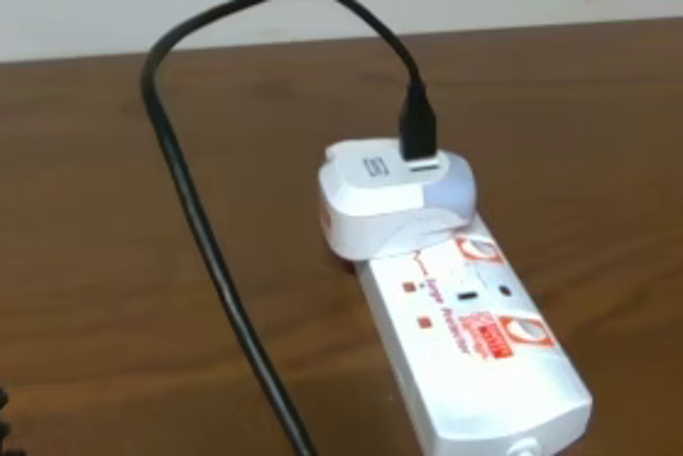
To grasp the white adapter at (392, 199), the gripper must open about 6.8 centimetres.
